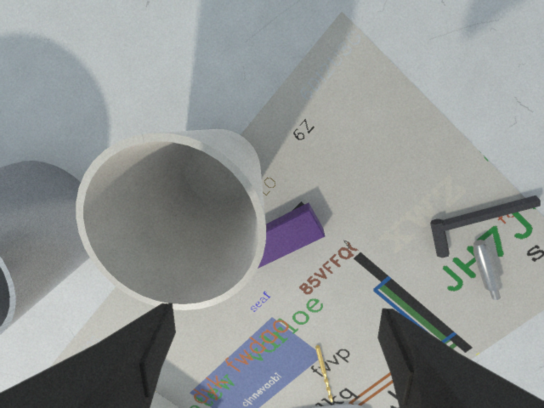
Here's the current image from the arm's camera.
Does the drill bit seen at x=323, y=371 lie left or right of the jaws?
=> right
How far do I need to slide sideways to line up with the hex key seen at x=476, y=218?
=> right by 12.9cm
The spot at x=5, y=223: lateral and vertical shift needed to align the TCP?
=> left by 13.9cm, then up by 1.1cm
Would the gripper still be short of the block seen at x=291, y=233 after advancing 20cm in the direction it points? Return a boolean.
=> false
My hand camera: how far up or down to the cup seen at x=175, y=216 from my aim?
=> up by 0.5cm
